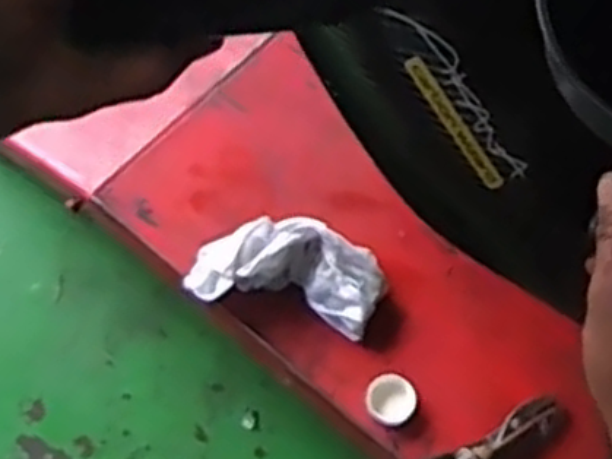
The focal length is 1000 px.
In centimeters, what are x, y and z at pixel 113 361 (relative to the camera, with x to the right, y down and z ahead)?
(-18.8, 12.9, 98.7)

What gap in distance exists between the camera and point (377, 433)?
82.2 centimetres

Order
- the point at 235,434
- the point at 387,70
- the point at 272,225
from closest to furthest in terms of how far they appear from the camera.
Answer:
the point at 387,70 → the point at 272,225 → the point at 235,434

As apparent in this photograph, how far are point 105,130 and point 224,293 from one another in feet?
0.69

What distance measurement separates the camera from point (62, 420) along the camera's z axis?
965 mm

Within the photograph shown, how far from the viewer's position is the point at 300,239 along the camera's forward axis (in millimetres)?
845

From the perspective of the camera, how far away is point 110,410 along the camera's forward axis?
97.3 cm

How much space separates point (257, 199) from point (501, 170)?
1.415 feet

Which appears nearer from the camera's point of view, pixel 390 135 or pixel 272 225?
pixel 390 135

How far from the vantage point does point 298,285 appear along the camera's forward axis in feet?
2.83

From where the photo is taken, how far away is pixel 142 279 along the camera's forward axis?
1.03m

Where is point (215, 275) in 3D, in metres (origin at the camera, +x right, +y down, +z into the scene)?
(-0.076, 0.039, 0.850)

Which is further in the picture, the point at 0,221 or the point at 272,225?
the point at 0,221

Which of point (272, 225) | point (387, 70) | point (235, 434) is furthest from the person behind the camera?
point (235, 434)

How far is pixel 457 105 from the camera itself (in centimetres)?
49.7

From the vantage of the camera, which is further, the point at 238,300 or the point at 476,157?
the point at 238,300

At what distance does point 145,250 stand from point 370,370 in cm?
23.2

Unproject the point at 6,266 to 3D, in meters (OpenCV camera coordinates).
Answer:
(-0.304, 0.038, 1.031)

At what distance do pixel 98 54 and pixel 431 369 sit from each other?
1.875 ft

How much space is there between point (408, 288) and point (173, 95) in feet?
0.97

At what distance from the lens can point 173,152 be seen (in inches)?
36.84

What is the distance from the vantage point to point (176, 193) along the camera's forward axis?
915mm

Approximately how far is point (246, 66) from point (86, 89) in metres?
0.66
